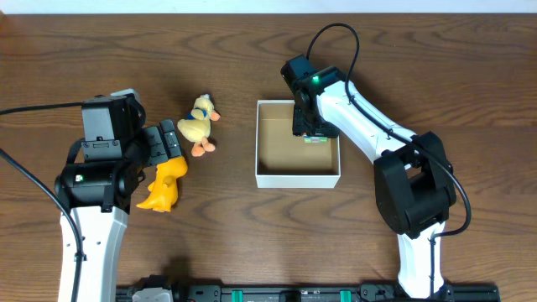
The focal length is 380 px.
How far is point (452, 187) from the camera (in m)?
0.524
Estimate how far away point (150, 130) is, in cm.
62.6
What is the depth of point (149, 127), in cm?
62.5
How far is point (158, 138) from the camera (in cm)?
63.1
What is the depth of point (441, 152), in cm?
50.6
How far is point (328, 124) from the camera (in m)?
0.824
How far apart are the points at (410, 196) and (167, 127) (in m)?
0.402
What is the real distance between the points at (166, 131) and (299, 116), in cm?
30.4
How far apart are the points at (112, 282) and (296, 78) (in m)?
0.469
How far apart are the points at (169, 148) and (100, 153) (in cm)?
16.0
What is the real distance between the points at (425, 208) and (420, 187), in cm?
2.9
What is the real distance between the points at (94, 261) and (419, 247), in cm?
44.5
